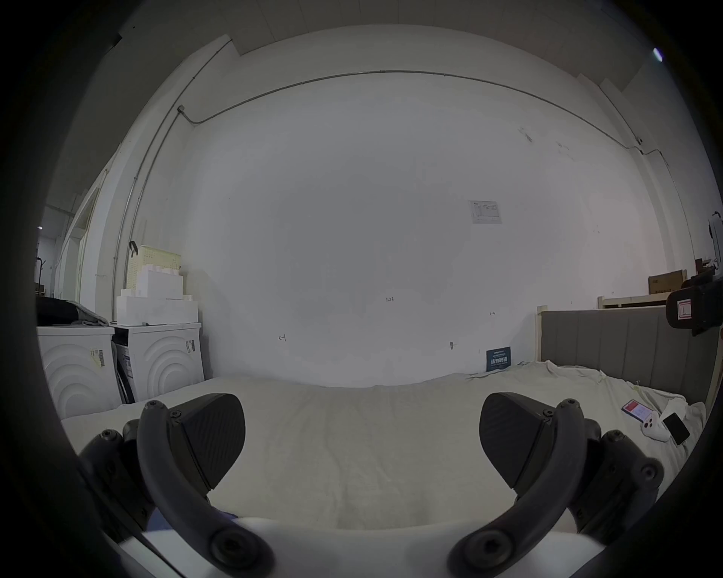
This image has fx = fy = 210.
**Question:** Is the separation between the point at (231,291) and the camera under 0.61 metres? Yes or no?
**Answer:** No

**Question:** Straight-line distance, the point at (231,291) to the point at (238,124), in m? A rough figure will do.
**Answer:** 1.7 metres

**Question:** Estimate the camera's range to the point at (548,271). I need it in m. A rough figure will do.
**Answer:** 1.1 metres

